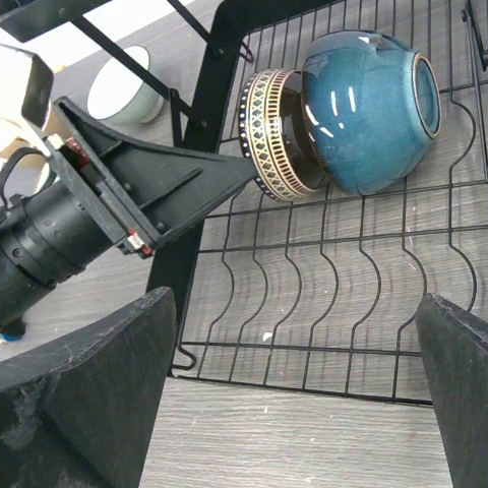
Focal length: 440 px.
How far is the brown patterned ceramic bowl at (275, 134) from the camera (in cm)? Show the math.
Physical size ≈ 10.3 cm
Edge pixels: (261, 71), (292, 200)
Size in pixels = √((292 − 261)² + (200 − 71)²) = 133 px
Distance from the camera = focal length × physical size ÷ size in pixels = 440 × 10.3 ÷ 133 = 34.1 cm
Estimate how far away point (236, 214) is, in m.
0.426
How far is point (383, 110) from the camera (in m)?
0.281
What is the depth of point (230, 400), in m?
0.392
